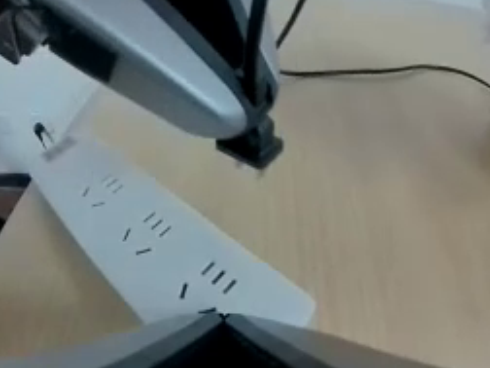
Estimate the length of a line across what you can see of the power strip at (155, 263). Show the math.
Actual size ~ 5.6 cm
Opposite edges: (128, 302), (194, 211)
Size in pixels = sqrt((194 - 128)**2 + (302 - 211)**2) = 112 px
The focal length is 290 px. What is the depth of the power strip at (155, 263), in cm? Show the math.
Depth = focal length * actual size / size in pixels = 290 * 5.6 / 112 = 14.5 cm
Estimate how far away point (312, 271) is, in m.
0.158
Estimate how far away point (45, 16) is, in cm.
7.8
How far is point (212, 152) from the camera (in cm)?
22.8
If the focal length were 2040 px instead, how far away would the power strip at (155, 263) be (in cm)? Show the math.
Depth = focal length * actual size / size in pixels = 2040 * 5.6 / 112 = 102.0 cm
